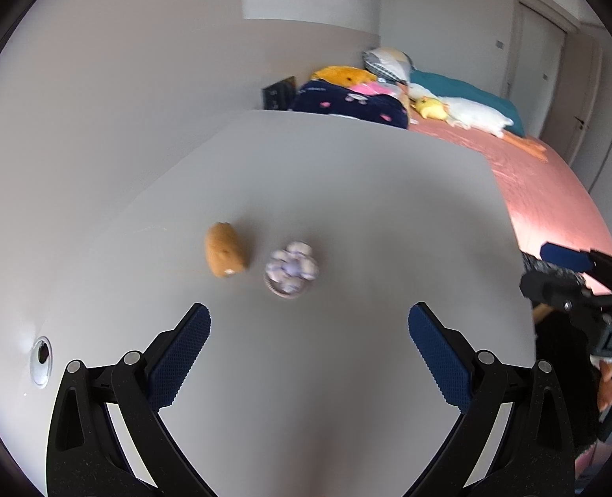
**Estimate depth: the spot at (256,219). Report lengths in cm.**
23.9 centimetres

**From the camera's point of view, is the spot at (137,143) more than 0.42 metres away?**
No

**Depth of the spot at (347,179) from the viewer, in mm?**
279 millimetres

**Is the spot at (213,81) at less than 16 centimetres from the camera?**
No

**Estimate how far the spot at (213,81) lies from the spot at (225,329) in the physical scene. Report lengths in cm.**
39.8 centimetres

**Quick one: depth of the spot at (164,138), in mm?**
288 millimetres

